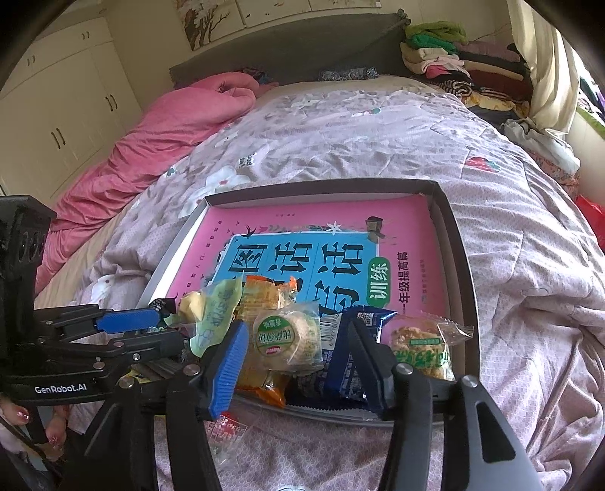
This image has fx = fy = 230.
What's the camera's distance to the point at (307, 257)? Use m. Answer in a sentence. The range from the camera to the point at (307, 257) is 0.223 meters.
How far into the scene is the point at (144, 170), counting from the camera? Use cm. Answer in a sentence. The point at (144, 170) appears at a camera distance of 54.4 centimeters.
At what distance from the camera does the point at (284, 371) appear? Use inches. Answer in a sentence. In camera coordinates, the point at (284, 371) has a depth of 4.9 inches.
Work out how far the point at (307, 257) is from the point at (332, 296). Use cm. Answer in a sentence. As the crow flies, the point at (307, 257) to the point at (332, 296) is 5.1 centimeters.
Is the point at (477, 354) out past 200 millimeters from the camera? No.
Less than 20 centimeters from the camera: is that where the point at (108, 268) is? No.
